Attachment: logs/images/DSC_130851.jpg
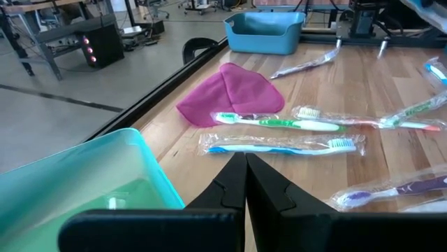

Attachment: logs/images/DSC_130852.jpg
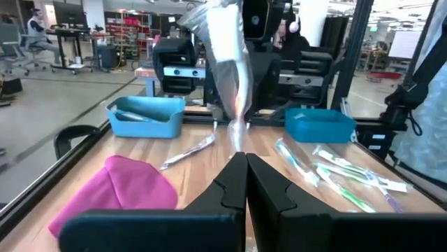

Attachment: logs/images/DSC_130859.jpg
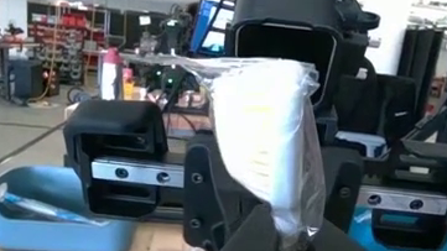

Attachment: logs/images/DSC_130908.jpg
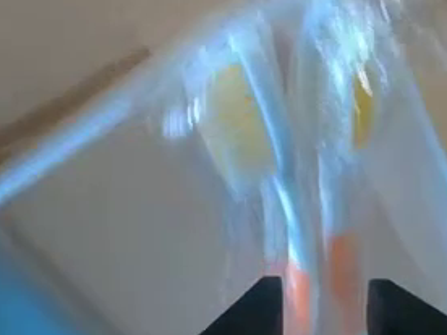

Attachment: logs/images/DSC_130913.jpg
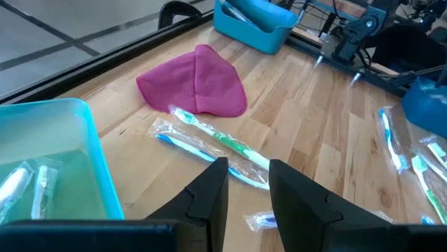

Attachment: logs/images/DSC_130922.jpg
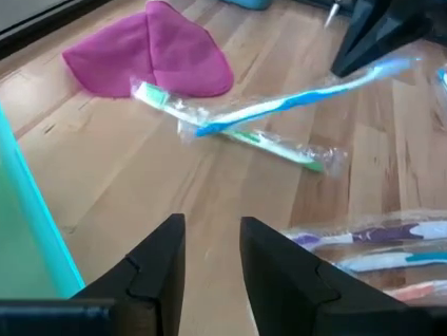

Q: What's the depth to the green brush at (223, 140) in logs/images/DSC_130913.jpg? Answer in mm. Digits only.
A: 354
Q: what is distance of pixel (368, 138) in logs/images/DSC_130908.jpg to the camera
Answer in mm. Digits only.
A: 183
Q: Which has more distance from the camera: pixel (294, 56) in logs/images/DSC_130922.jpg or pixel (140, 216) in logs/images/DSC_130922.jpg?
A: pixel (294, 56) in logs/images/DSC_130922.jpg
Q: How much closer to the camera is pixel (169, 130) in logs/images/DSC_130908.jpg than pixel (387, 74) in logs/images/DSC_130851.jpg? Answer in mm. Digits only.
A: 281
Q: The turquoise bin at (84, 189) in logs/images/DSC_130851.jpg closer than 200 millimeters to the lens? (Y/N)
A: N
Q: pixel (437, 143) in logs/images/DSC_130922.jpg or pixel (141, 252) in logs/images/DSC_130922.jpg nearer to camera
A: pixel (141, 252) in logs/images/DSC_130922.jpg
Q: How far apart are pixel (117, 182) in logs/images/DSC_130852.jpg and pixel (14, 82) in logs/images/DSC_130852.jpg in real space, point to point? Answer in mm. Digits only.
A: 4816
